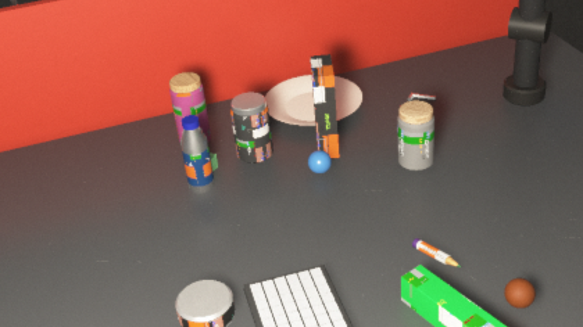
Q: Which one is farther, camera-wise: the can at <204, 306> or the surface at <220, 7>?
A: surface at <220, 7>
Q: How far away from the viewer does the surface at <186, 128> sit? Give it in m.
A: 1.35
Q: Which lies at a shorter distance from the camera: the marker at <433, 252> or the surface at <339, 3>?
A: marker at <433, 252>
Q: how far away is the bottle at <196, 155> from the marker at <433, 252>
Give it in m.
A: 0.44
